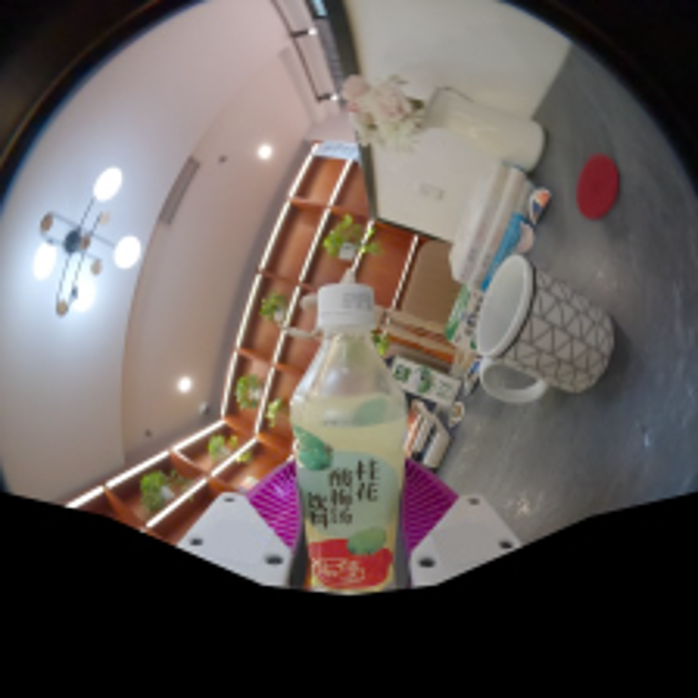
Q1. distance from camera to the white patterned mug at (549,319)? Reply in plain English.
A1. 0.13 metres from the camera.

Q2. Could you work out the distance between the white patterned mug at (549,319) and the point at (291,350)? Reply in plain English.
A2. Close to 2.66 metres.

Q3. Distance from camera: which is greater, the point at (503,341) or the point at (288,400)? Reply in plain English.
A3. The point at (288,400) is deeper.

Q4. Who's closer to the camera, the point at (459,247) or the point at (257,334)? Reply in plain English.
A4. The point at (459,247) is closest.

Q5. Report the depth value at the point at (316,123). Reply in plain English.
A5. Depth: 2.26 metres.

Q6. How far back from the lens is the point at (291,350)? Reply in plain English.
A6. That's 2.70 metres.

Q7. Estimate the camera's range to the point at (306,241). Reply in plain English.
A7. Roughly 2.58 metres from the viewpoint.

